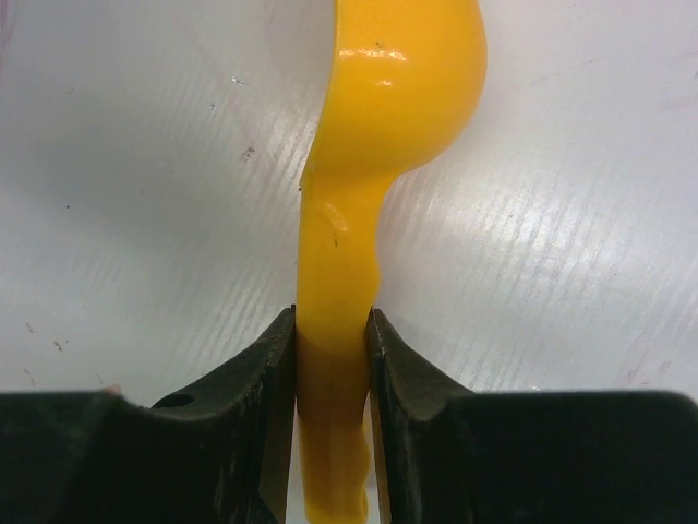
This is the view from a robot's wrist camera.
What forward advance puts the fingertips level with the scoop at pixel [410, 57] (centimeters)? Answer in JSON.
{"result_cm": 2.2}
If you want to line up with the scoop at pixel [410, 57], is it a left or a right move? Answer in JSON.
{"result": "right"}
